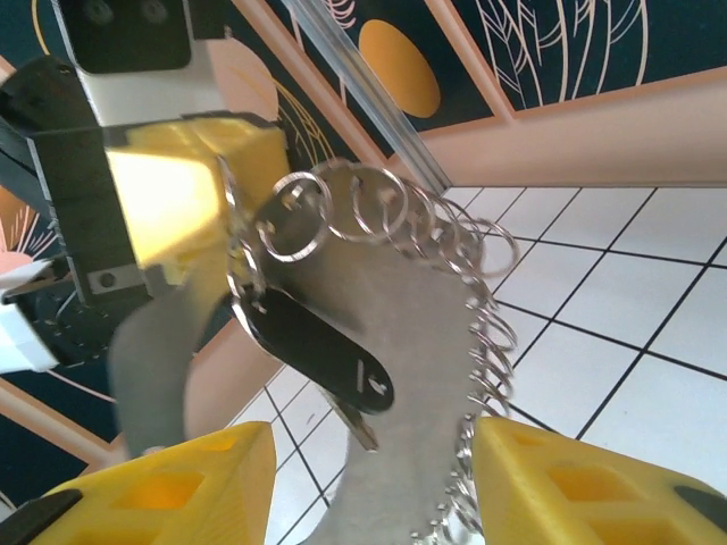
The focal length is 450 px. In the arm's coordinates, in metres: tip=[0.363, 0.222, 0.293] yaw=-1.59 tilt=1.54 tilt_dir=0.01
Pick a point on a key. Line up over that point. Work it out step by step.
Key: at (324, 352)
Spot straight below the gripper: below the image
Error right in the image ≈ -0.010 m
Error up in the image ≈ 0.028 m
Image right, in the arm's axes = (cos(yaw), sin(yaw)) = (cos(-1.59), sin(-1.59)) = (-0.019, -1.000)
Image up, in the arm's axes = (-sin(yaw), cos(yaw)) = (1.000, -0.019)
Move = error right * image right + error up * image up = -0.010 * (-0.019, -1.000) + 0.028 * (1.000, -0.019) = (0.028, 0.009) m
Target = tip + move = (0.363, 0.222) + (0.028, 0.009) = (0.391, 0.231) m
Distance to move = sqrt(0.028^2 + 0.009^2) = 0.029 m
Lined up before moving (within 0.02 m)? 0.029 >= 0.02, so no
